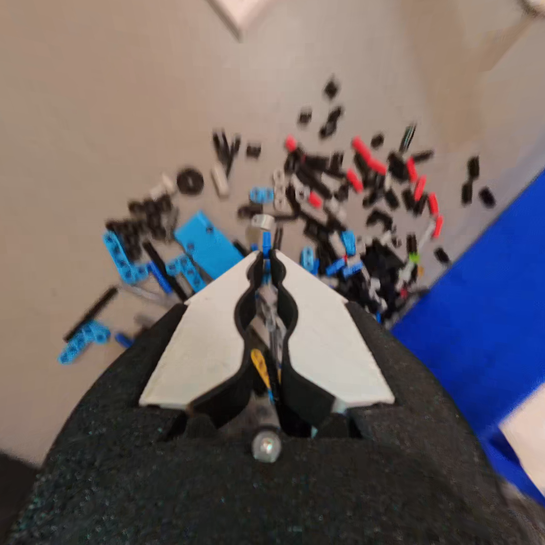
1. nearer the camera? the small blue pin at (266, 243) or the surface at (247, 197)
the small blue pin at (266, 243)
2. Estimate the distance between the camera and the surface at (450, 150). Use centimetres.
about 19.3 cm
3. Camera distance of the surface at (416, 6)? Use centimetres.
about 16.5 cm
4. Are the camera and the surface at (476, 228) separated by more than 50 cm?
no
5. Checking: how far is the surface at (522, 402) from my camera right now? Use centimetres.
about 12.2 cm
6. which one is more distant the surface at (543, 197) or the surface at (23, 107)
the surface at (543, 197)
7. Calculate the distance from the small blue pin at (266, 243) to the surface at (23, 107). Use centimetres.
about 14.2 cm
